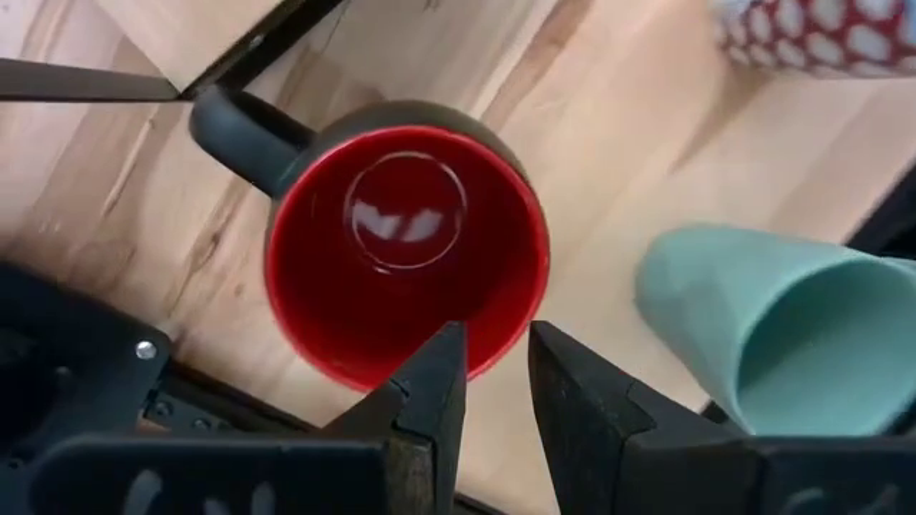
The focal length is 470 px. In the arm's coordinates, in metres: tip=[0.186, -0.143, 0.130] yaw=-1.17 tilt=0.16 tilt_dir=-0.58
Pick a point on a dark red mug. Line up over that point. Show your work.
Dark red mug: at (408, 251)
Spot straight below the gripper: (449, 237)
Offset right in the picture ≈ -0.019 m
Offset up in the picture ≈ -0.007 m
Picture right, in the arm's axes = (cos(yaw), sin(yaw)) = (cos(-1.17), sin(-1.17)) = (0.390, -0.921)
Picture up, in the arm's axes = (-sin(yaw), cos(yaw)) = (0.921, 0.390)
Move = offset right × picture right + offset up × picture up = -0.019 × (0.390, -0.921) + (-0.007) × (0.921, 0.390) = (-0.014, 0.015) m
Target = tip + move = (0.186, -0.143) + (-0.014, 0.015) = (0.172, -0.128) m
Distance to move = √((-0.014)² + 0.015²) = 0.021 m
Lined up to begin with (within 0.02 m)? 0.021 ≥ 0.02, so no
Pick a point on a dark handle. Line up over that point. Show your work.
Dark handle: at (235, 129)
Spot straight below the gripper: (449, 237)
Offset right in the picture ≈ -0.071 m
Offset up in the picture ≈ 0.050 m
Picture right, in the arm's axes = (cos(yaw), sin(yaw)) = (cos(-1.17), sin(-1.17)) = (0.390, -0.921)
Picture up, in the arm's axes = (-sin(yaw), cos(yaw)) = (0.921, 0.390)
Move = offset right × picture right + offset up × picture up = -0.071 × (0.390, -0.921) + 0.050 × (0.921, 0.390) = (0.018, 0.085) m
Target = tip + move = (0.186, -0.143) + (0.018, 0.085) = (0.204, -0.058) m
Distance to move = √(0.018² + 0.085²) = 0.087 m
Lined up to begin with (within 0.02 m)? 0.087 ≥ 0.02, so no
